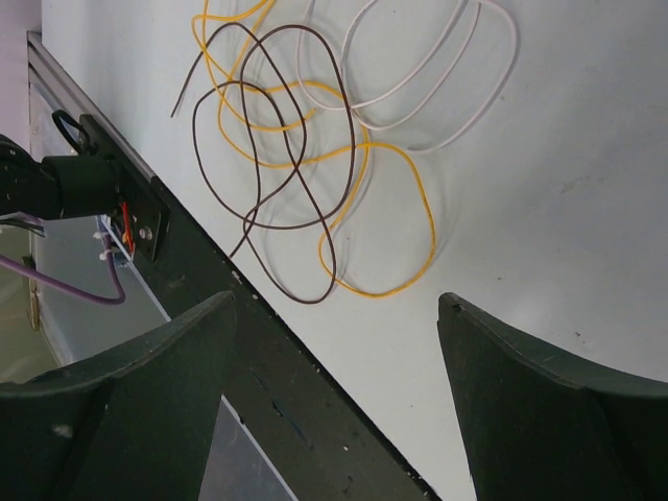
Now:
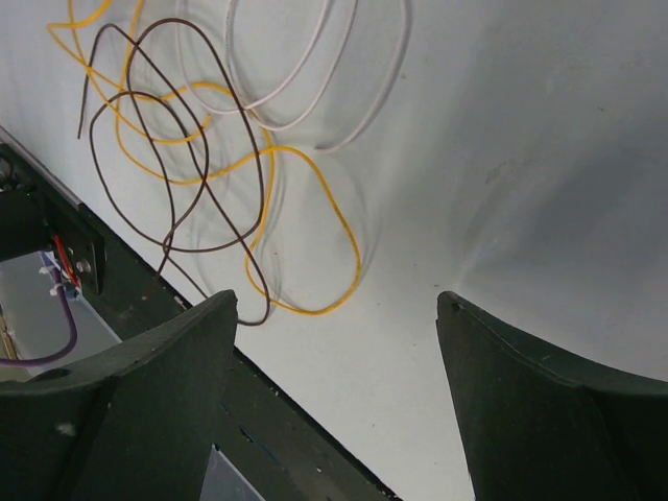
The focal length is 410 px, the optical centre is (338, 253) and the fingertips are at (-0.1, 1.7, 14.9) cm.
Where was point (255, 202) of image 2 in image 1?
[338, 190]
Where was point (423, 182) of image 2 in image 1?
[504, 187]
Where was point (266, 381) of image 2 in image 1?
[310, 358]
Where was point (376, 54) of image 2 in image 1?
[481, 78]
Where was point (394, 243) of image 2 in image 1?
[465, 238]
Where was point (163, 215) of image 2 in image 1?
[242, 193]
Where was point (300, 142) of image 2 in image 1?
[394, 142]
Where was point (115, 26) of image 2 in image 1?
[240, 25]
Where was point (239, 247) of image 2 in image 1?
[317, 228]
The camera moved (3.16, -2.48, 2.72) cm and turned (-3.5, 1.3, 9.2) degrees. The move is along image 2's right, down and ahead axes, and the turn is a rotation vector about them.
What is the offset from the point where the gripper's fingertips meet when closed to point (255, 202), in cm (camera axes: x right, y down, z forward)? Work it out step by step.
Match in image 1: (338, 190)
Lens distortion: small
Corrected for the turn = (338, 190) rotated by (3.5, -1.3, -9.2) degrees = (316, 166)
Disparity in x = 316 - 255 = 61 px
Pixels from centre = 316 - 338 = -22 px
Depth = (focal length · move right - pixels from centre · move ahead) / disparity = (410 · 3.16 - (-22) · 2.72) / 61 = (1295.6 - (-59.84)) / 61 = 1355.44 / 61 = 22.2 cm
Right of the camera = (x - centre x) · depth / focal length = (255 - 338) · 22.2 / 410 = -4.5 cm
Down from the camera = (y - centre y) · depth / focal length = (202 - 253) · 22.2 / 410 = -2.8 cm
Offset = (right, down, depth) - fingertips = (-4.5, -2.8, 22.2) - (-0.1, 1.7, 14.9) = (-4.4, -4.5, 7.3) cm
Between the fingers? no
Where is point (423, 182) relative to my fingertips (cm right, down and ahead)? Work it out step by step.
Match in image 1: (504, 187)
Lens distortion: small
Corrected for the turn = (504, 187) rotated by (3.5, -1.3, -9.2) degrees = (481, 137)
Disparity in x = 481 - 423 = 58 px
Pixels from centre = 481 - 338 = 143 px
Depth = (focal length · move right - pixels from centre · move ahead) / disparity = (410 · 3.16 - 143 · 2.72) / 58 = (1295.6 - 388.96) / 58 = 906.64 / 58 = 15.6 cm
Right of the camera = (x - centre x) · depth / focal length = (423 - 338) · 15.6 / 410 = 3.2 cm
Down from the camera = (y - centre y) · depth / focal length = (182 - 253) · 15.6 / 410 = -2.7 cm
Offset = (right, down, depth) - fingertips = (3.2, -2.7, 15.6) - (-0.1, 1.7, 14.9) = (3.3, -4.4, 0.7) cm
Between the fingers? no
